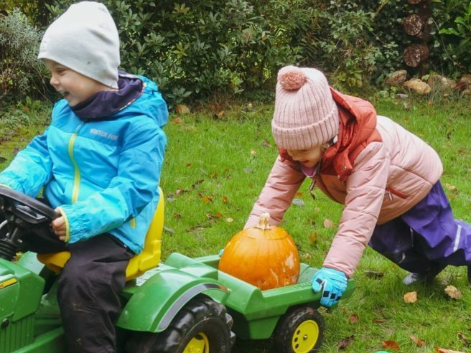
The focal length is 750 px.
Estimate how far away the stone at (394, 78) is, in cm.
1068.0
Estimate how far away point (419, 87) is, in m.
10.42
